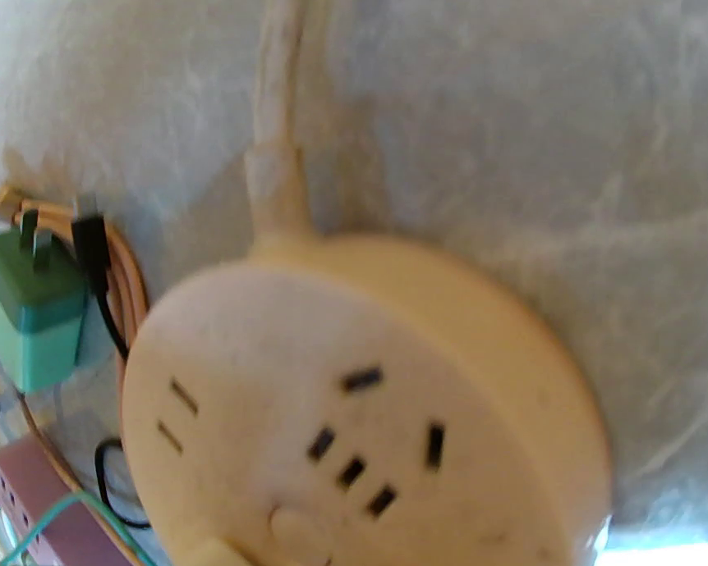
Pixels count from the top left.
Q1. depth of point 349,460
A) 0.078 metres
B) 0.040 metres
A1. A)

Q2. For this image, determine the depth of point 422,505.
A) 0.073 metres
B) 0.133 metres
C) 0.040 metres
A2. A)

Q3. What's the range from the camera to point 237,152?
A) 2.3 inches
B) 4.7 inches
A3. B)

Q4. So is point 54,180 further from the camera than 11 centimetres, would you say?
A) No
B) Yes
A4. B)

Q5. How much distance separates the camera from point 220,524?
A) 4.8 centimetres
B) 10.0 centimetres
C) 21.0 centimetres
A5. B)

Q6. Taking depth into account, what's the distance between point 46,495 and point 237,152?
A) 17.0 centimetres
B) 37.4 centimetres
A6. A)

